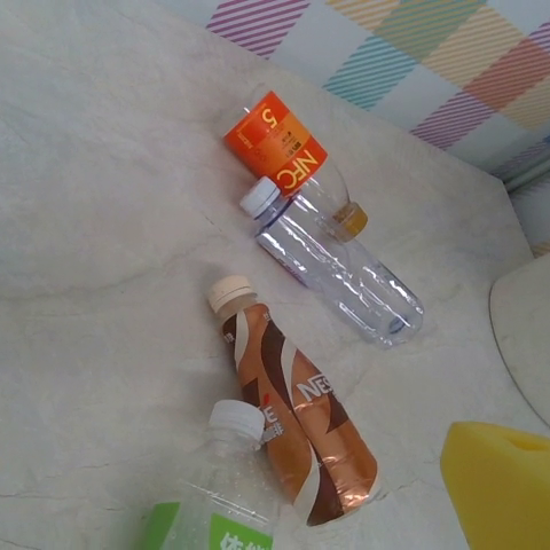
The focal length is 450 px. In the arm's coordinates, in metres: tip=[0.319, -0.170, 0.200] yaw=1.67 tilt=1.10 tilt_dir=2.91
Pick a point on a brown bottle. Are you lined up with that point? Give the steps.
Brown bottle: at (325, 466)
Spot straight below the gripper: (25, 507)
Error right in the image ≈ 0.149 m
Error up in the image ≈ 0.021 m
Image right, in the arm's axes = (cos(yaw), sin(yaw)) = (cos(1.67), sin(1.67)) = (-0.099, 0.995)
Image up, in the arm's axes = (-sin(yaw), cos(yaw)) = (-0.995, -0.099)
Move = error right × image right + error up × image up = 0.149 × (-0.099, 0.995) + 0.021 × (-0.995, -0.099) = (-0.036, 0.146) m
Target = tip + move = (0.319, -0.170) + (-0.036, 0.146) = (0.283, -0.024) m
Length of the move = √((-0.036)² + 0.146²) = 0.150 m
Lined up (within 0.02 m)? 0.150 ≥ 0.02, so no
